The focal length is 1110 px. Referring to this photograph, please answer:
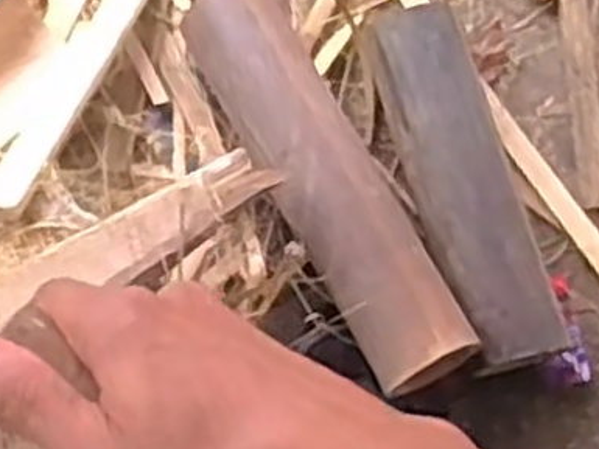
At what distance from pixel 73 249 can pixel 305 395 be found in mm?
339

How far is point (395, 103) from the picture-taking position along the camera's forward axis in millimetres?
737

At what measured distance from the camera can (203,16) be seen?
2.387ft

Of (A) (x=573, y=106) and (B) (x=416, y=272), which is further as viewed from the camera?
(A) (x=573, y=106)

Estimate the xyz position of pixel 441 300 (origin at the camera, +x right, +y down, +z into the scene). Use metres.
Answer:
(0.083, 0.045, 0.664)

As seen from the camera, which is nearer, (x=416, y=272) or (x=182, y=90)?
(x=416, y=272)

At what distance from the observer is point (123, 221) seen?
0.631m

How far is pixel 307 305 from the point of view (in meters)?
0.698

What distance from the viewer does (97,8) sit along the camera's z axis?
0.775 m

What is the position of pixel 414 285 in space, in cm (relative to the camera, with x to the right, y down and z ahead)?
(6.7, 3.5, 65.4)

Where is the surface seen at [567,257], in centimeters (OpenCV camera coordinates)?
(17.8, 2.1, 75.4)

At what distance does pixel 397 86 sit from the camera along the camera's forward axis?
734mm

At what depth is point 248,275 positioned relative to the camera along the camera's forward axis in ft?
2.351

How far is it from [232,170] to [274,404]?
13.85 inches

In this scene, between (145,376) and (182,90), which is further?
(182,90)

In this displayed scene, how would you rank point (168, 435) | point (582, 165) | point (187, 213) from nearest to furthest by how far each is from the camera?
point (168, 435) < point (187, 213) < point (582, 165)

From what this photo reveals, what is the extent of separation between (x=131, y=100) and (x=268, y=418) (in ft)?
1.584

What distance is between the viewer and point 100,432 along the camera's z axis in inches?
12.37

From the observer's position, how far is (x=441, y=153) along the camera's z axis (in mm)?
712

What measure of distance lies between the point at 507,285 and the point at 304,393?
0.390m

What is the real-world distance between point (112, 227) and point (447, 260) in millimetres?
211

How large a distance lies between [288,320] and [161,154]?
0.147 metres

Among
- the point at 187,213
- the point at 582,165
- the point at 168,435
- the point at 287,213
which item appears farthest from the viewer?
the point at 582,165
